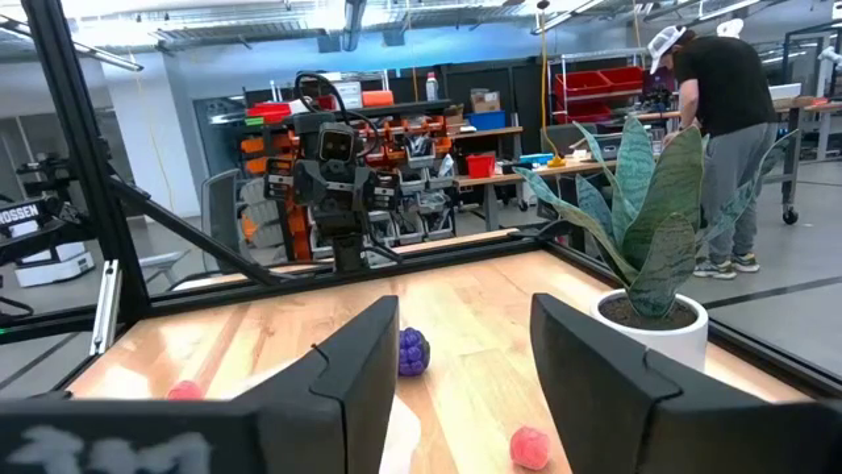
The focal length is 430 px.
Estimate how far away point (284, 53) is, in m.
4.939
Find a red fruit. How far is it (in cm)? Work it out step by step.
Pixel: (530, 441)
Opposite edges: (511, 448), (549, 448)
Size in pixels = 549 − 511 = 38 px
Physical size ≈ 2.8 cm
Distance = focal length × physical size / size in pixels = 430 × 2.8 / 38 = 31.7 cm
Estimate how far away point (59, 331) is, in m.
0.673
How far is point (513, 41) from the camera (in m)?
4.859
